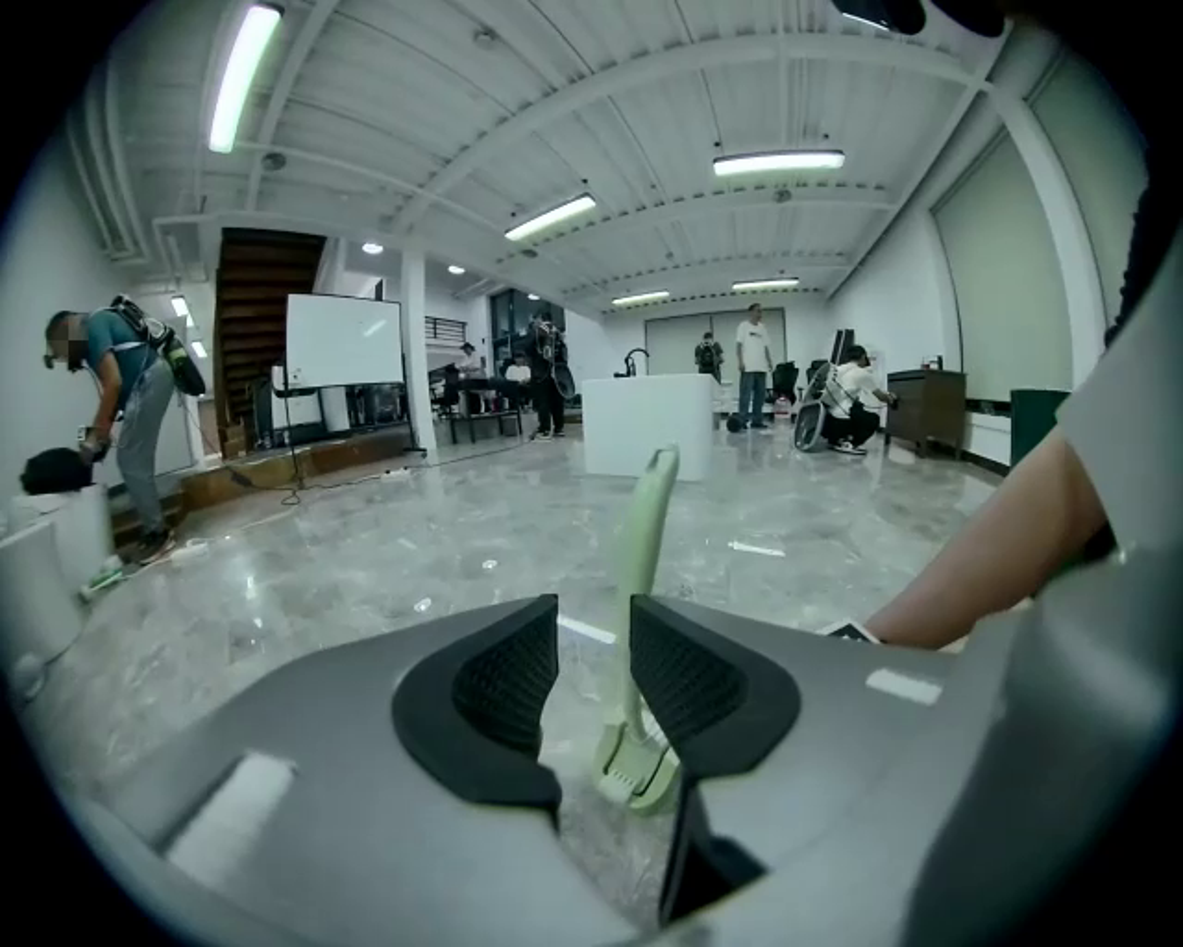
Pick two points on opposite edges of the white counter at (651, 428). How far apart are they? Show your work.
Real span ≈ 71.6 cm
Edge pixels: (583, 428), (712, 428)
Span in pixels = 712 - 583 = 129 px
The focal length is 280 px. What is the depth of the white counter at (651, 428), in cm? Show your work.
Distance from the camera = focal length × real span / span in pixels = 280 × 71.6 / 129 = 155.4 cm
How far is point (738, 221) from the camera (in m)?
2.774
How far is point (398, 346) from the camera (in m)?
2.449
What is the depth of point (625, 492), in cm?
130.2
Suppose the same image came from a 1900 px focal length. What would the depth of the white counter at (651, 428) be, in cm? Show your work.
Distance from the camera = focal length × real span / span in pixels = 1900 × 71.6 / 129 = 1054.6 cm
